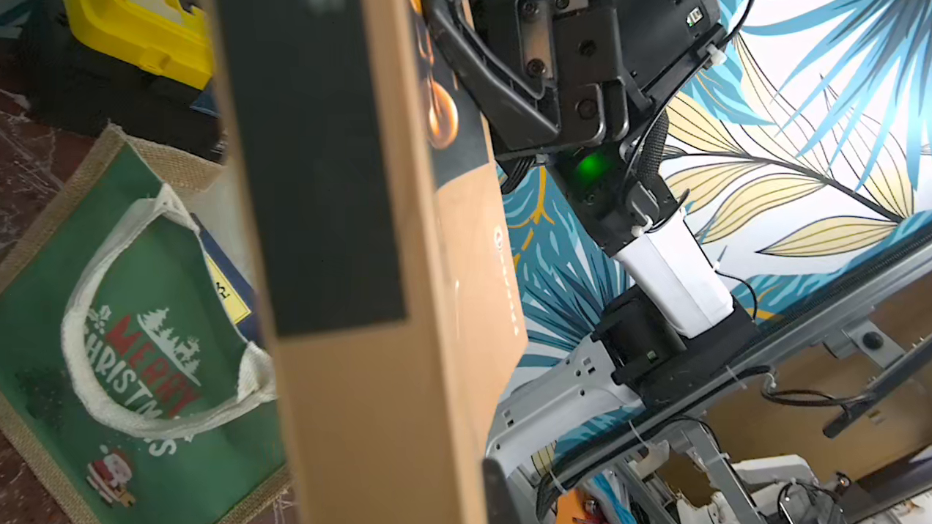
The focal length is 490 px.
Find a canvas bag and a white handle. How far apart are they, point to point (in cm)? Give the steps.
Canvas bag: at (104, 352), depth ≈ 35.5 cm
White handle: at (128, 425), depth ≈ 32.7 cm
Gap in the image plane ≈ 5.1 cm
Depth gap = 35.5 − 32.7 = 2.8 cm
Distance = √(gap in the image plane² + depth gap²) = √(5.1² + 2.8²) = 5.8 cm
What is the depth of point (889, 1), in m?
0.645
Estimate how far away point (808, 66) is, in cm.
68.2
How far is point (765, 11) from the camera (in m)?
0.683
